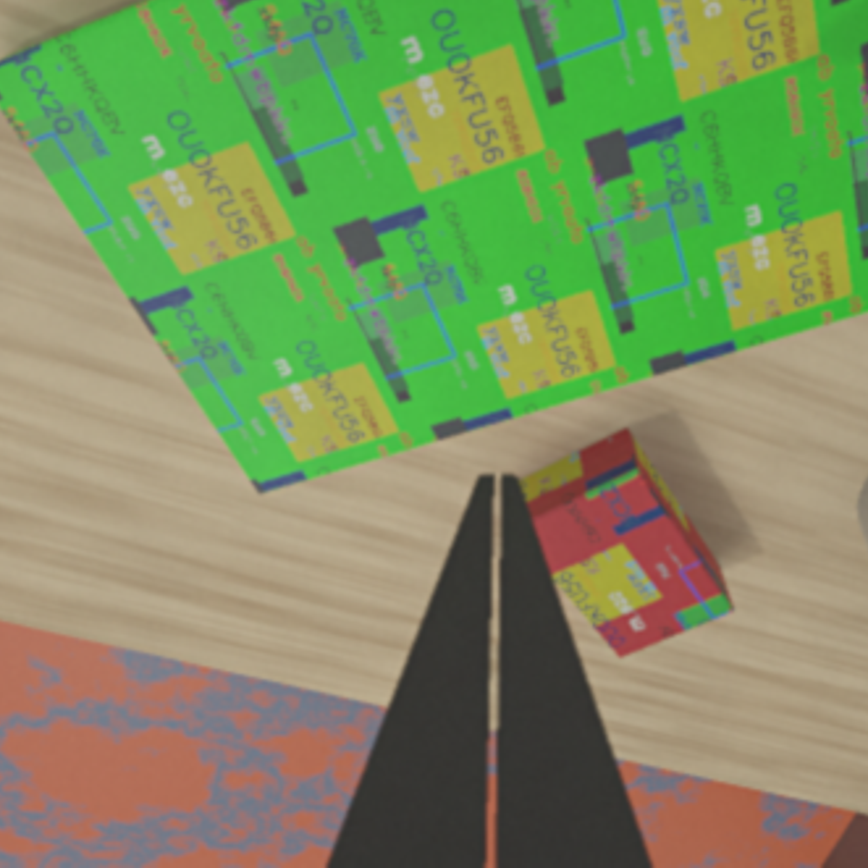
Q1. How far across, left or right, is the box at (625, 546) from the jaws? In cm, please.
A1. Something like 3.9 centimetres right.

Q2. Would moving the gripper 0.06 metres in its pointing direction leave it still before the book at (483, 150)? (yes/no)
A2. yes

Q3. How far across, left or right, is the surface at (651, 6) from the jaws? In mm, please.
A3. Roughly 34 millimetres right for the surface at (651, 6).

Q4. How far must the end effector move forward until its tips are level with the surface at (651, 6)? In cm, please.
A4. Close to 10.8 centimetres.

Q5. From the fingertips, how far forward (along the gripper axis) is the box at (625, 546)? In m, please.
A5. Roughly 0.096 metres ahead of the tips.

